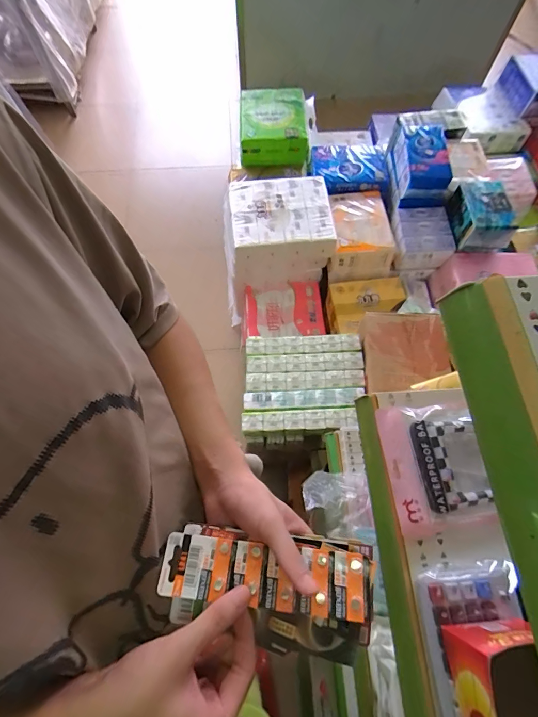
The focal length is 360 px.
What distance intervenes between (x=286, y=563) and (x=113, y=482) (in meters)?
0.155

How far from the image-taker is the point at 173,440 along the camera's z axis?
0.363 metres

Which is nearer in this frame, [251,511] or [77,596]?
[77,596]

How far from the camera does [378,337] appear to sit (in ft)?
3.218

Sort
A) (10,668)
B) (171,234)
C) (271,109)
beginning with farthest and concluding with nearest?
(171,234), (271,109), (10,668)

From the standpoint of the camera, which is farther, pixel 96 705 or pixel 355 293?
pixel 355 293

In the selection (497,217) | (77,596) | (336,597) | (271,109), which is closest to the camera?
(77,596)

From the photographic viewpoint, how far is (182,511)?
360 mm

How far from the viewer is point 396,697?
20.26 inches

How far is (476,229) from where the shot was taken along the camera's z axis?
45.63 inches

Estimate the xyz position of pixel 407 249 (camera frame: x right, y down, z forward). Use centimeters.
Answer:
(50.0, -39.2, 128.1)

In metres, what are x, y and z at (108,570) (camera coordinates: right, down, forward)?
(-0.128, 0.169, 0.283)

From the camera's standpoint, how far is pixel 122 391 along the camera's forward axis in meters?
0.264

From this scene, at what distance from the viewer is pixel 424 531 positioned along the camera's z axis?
427 millimetres

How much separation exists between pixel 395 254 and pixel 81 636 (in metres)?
1.356

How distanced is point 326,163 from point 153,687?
1.605 meters

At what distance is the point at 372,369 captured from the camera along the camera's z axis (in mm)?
960

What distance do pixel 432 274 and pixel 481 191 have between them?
30.0cm

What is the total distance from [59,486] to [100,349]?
92 millimetres

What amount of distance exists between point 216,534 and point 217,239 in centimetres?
184.4

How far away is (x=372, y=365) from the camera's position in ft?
3.152

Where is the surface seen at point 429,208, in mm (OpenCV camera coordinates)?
(581, -546, 1288)

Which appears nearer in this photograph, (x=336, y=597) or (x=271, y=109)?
(x=336, y=597)
